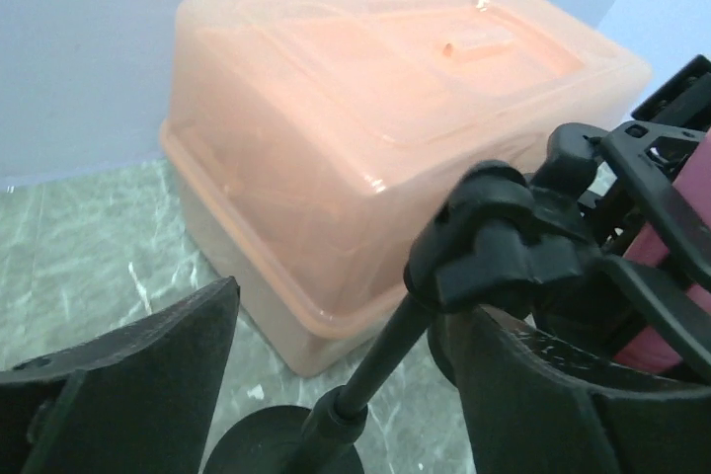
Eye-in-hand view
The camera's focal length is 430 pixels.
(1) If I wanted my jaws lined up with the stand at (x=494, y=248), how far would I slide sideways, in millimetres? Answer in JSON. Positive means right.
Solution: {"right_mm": 41}
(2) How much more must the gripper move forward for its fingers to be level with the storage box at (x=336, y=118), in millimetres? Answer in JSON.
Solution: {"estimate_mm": 99}
